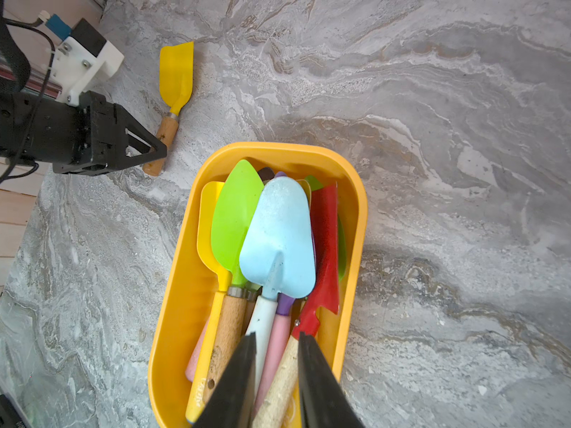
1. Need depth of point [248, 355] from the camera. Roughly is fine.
about 8 centimeters
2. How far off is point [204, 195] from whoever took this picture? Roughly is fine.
about 24 centimeters
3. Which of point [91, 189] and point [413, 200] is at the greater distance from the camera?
point [91, 189]
